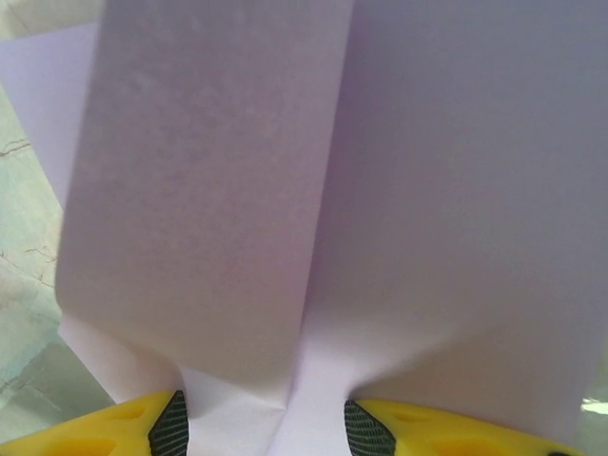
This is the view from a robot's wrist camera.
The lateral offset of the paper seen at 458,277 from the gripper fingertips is 2.8 cm to the right.
